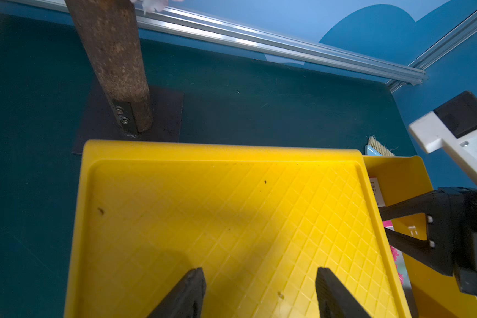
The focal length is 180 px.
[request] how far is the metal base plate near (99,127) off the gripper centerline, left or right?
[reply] I'd say 25 centimeters left.
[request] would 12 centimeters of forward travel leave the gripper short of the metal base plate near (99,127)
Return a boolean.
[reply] true
